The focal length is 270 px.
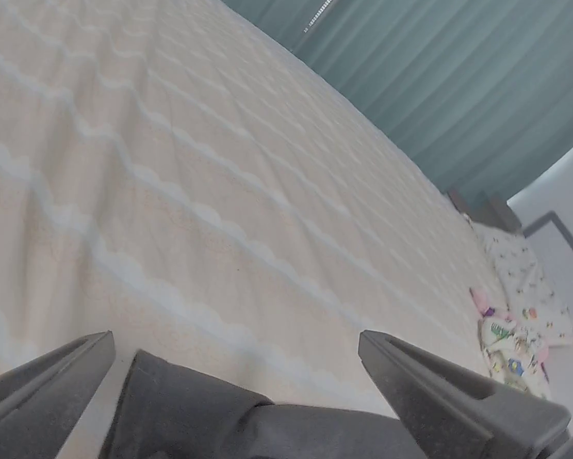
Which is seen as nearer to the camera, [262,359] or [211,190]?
[262,359]

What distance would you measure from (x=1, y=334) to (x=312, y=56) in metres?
1.503

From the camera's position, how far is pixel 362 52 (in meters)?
1.183

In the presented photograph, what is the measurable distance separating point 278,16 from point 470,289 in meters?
1.396

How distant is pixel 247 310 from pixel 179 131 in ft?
0.593

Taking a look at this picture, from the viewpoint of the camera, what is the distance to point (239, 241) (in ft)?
0.703

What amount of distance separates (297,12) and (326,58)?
10.75 inches

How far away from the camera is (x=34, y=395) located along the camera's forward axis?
40 millimetres

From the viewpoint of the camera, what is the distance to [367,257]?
0.353 meters

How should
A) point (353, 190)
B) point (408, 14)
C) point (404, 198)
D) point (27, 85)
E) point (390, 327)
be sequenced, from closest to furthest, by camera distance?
point (27, 85) < point (390, 327) < point (353, 190) < point (404, 198) < point (408, 14)

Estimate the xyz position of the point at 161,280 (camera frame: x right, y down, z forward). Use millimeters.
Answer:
(-76, 33, 152)

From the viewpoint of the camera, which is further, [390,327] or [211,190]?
[390,327]

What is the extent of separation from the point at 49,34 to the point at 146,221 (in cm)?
27.4

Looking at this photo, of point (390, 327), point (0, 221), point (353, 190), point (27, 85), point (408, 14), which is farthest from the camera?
point (408, 14)

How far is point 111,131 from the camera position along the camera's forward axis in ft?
0.581

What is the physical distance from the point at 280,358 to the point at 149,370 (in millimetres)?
94

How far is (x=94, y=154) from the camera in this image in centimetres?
15.7

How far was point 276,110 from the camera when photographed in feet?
1.441

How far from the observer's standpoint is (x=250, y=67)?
50.6cm

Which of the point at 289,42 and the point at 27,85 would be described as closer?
the point at 27,85

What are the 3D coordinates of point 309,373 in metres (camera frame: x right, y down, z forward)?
(0.020, 0.108, 0.194)

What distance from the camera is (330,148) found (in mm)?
502

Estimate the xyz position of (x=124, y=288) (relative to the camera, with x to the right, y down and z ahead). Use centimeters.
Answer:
(-9.0, 3.6, 13.4)
